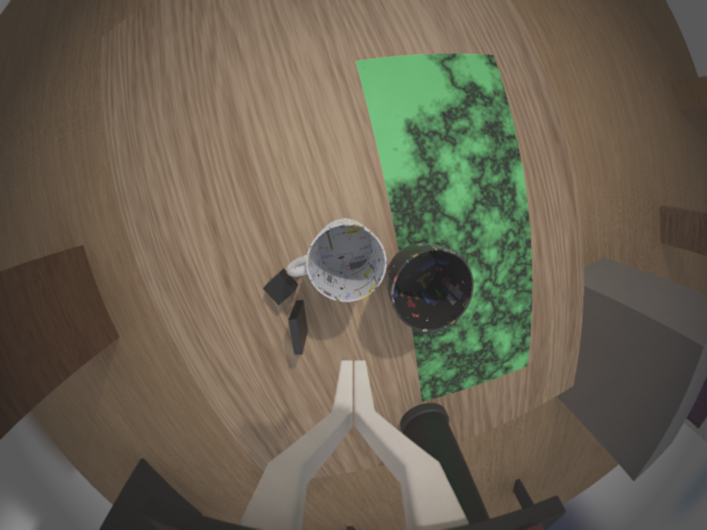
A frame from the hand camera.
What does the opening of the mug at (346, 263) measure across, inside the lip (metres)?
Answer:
approximately 0.074 meters
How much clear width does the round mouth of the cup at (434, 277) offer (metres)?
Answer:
approximately 0.090 meters
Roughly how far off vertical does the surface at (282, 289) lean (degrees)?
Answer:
approximately 90°
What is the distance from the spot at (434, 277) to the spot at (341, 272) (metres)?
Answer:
approximately 0.129 meters
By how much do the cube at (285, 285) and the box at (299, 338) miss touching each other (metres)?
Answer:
approximately 0.015 meters
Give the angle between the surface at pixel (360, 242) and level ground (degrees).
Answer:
approximately 0°
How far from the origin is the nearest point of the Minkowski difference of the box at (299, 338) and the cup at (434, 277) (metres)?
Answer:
approximately 0.110 meters
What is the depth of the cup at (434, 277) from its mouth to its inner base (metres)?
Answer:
approximately 0.089 meters
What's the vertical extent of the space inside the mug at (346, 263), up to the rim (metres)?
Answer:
approximately 0.097 meters
